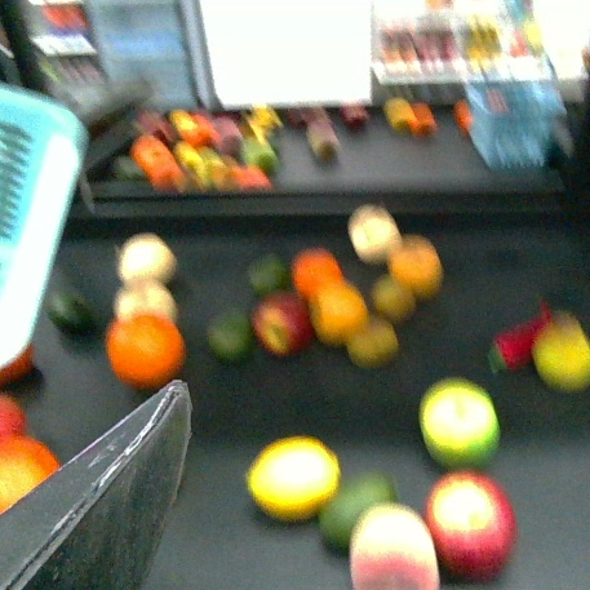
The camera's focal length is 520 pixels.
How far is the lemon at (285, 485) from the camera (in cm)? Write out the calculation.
Real span ≈ 8.5 cm
Edge pixels: (264, 509), (323, 445)
Span in the image = √((323 − 264)² + (509 − 445)²) = 87 px
Depth = focal length × real span / span in the image = 520 × 8.5 / 87 = 50.8 cm
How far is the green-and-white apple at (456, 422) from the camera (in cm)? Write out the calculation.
Real span ≈ 8.1 cm
Edge pixels: (421, 422), (497, 422)
Span in the image = 497 − 421 = 76 px
Depth = focal length × real span / span in the image = 520 × 8.1 / 76 = 55.4 cm
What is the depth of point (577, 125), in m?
0.947
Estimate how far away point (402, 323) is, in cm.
78.6
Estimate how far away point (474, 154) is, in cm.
145.6
